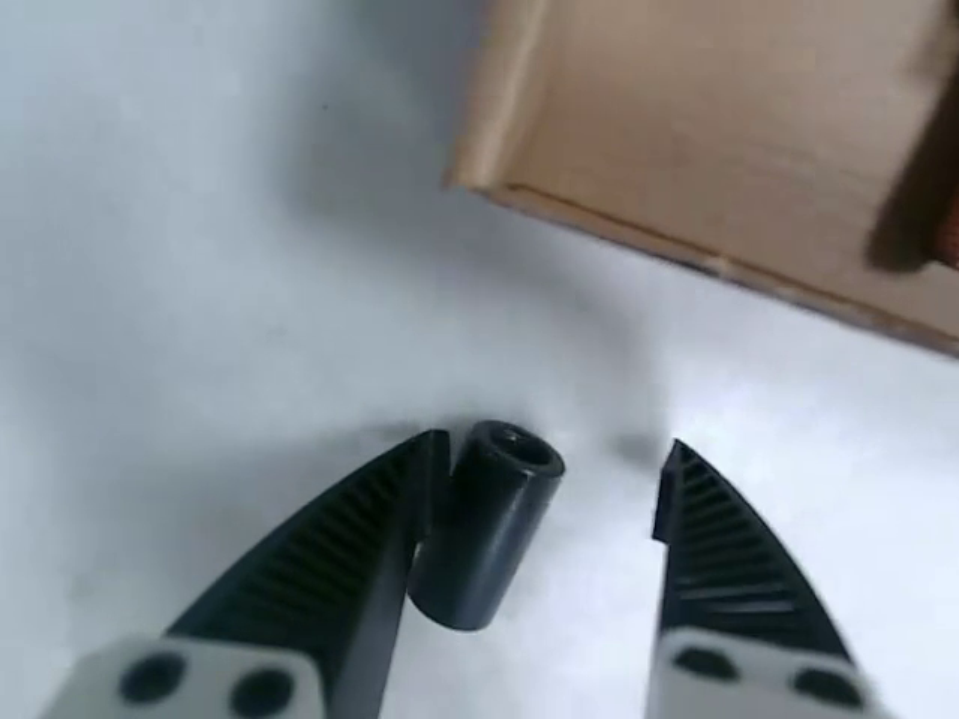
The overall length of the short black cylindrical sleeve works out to 4cm.
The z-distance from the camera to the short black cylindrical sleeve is 12cm.
